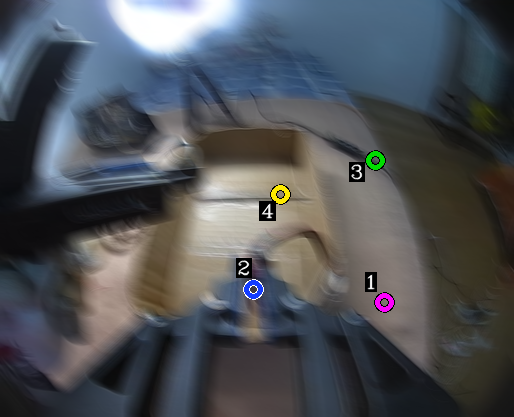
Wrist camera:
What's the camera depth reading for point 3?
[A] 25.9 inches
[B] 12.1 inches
[B] 12.1 inches
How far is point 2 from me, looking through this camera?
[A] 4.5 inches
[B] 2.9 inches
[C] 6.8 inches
[A] 4.5 inches
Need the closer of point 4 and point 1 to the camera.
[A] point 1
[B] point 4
[A] point 1
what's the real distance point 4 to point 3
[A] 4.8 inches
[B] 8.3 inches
[B] 8.3 inches
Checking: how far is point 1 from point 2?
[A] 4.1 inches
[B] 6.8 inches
[B] 6.8 inches
